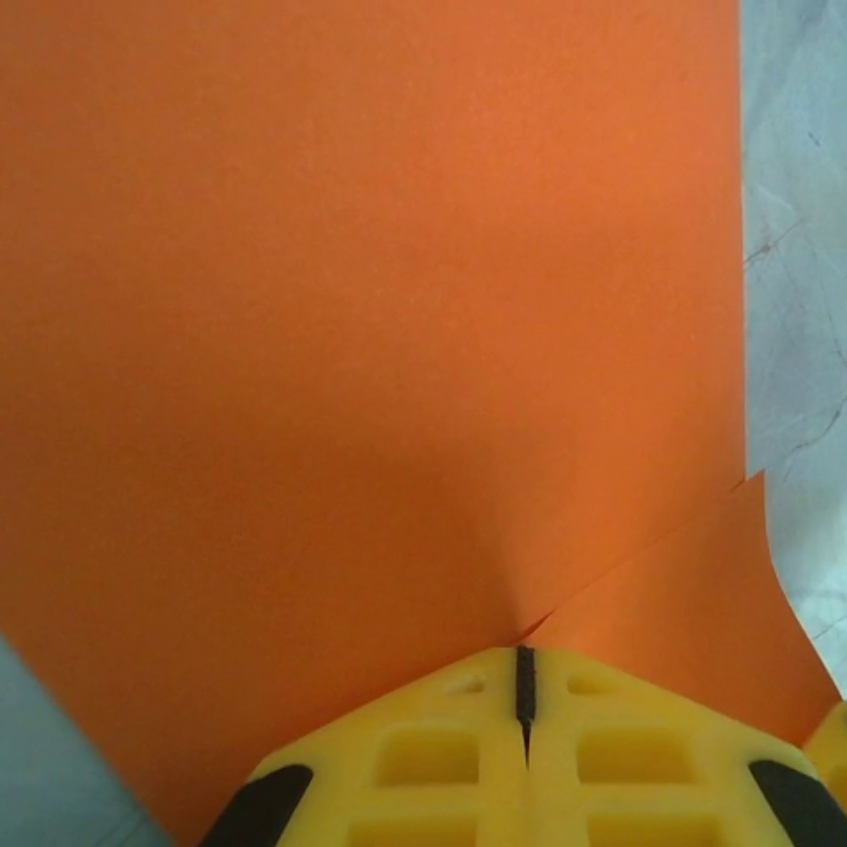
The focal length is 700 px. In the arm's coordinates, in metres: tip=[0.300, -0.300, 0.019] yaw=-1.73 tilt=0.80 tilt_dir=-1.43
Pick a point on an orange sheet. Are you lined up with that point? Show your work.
Orange sheet: at (357, 304)
Where the gripper would land if lowered straight down: (503, 674)
Error right in the picture ≈ -0.020 m
Error up in the picture ≈ 0.051 m
Picture right, in the arm's axes = (cos(yaw), sin(yaw)) = (cos(-1.73), sin(-1.73)) = (-0.159, -0.987)
Picture up, in the arm's axes = (-sin(yaw), cos(yaw)) = (0.987, -0.159)
Move = error right × picture right + error up × picture up = -0.020 × (-0.159, -0.987) + 0.051 × (0.987, -0.159) = (0.054, 0.012) m
Goal = tip + move = (0.300, -0.300) + (0.054, 0.012) = (0.354, -0.288) m
Distance to move = √(0.054² + 0.012²) = 0.055 m
Lined up (within 0.02 m)? 0.055 ≥ 0.02, so no
